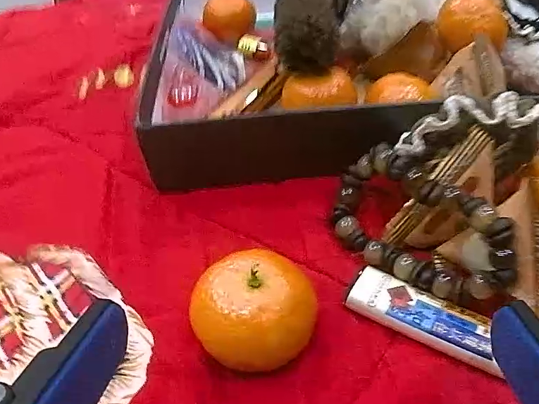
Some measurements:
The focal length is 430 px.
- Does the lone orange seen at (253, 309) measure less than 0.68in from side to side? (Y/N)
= N
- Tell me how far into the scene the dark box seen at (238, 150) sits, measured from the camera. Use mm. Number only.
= 189
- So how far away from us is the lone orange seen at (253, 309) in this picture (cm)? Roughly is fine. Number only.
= 12
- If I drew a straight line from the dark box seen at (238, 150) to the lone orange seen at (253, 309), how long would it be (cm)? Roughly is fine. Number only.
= 8
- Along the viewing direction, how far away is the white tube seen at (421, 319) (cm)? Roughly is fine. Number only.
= 14
